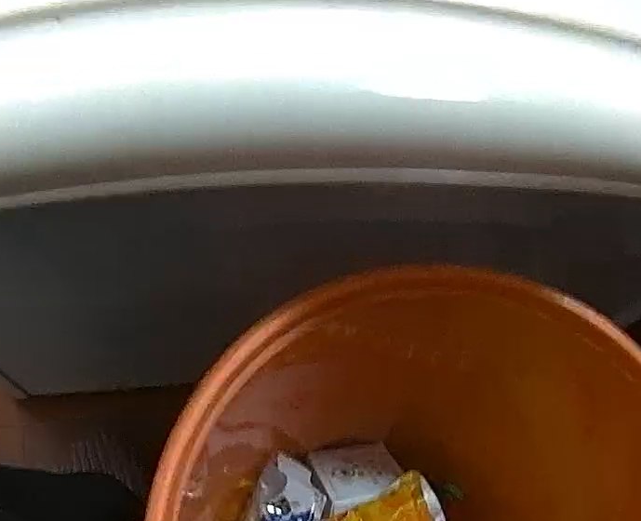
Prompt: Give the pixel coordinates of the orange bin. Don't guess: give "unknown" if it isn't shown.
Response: (638, 457)

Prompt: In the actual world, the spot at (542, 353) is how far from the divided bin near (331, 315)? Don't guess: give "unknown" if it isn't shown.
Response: unknown

